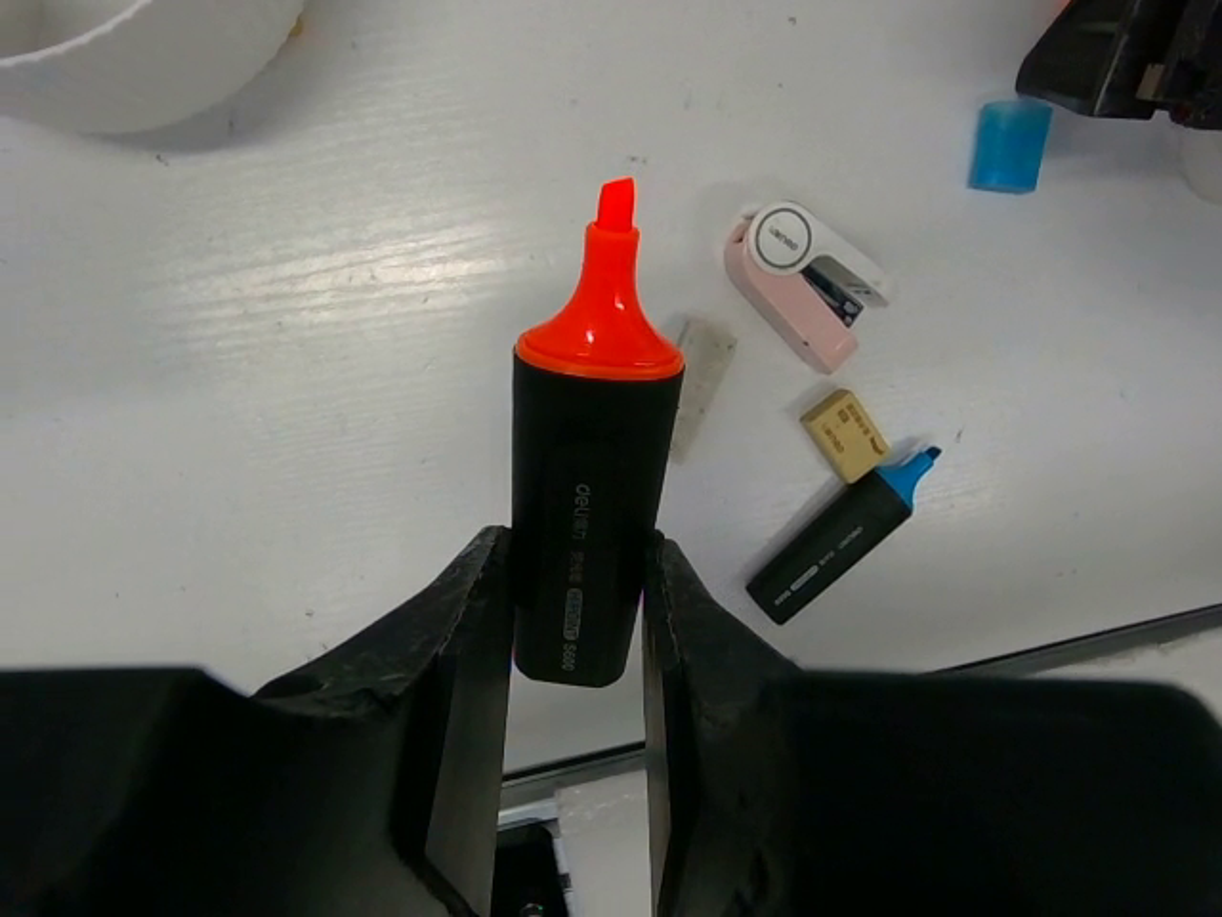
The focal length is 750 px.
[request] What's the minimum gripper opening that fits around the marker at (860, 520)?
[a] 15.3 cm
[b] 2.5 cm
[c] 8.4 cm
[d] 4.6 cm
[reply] [b]
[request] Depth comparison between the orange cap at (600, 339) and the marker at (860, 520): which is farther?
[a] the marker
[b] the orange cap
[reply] [a]
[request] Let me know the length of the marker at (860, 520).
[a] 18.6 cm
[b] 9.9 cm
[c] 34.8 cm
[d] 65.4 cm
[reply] [b]
